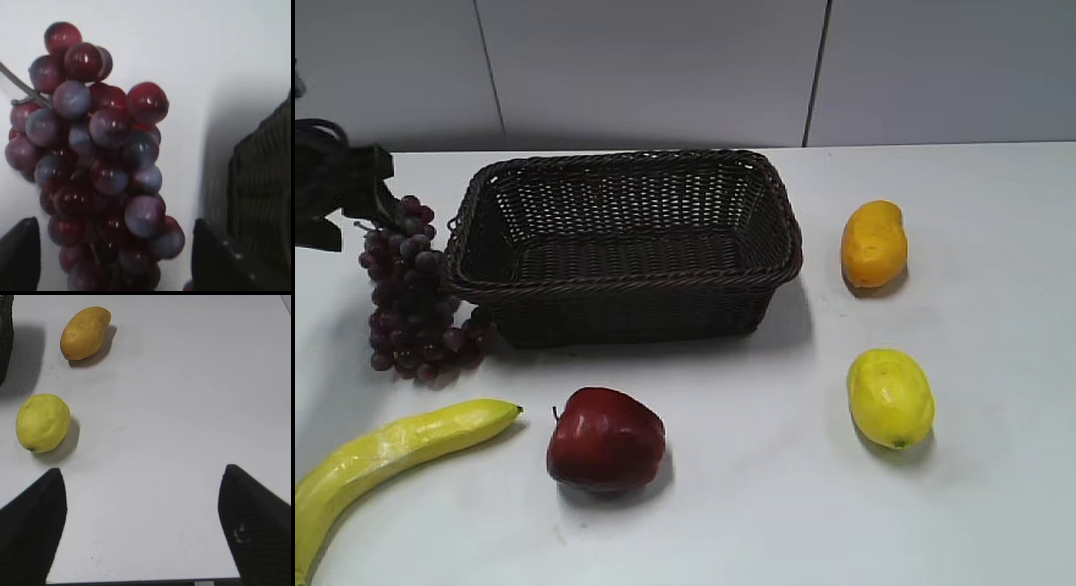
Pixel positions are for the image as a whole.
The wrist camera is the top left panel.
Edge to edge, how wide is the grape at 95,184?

1.7 cm.

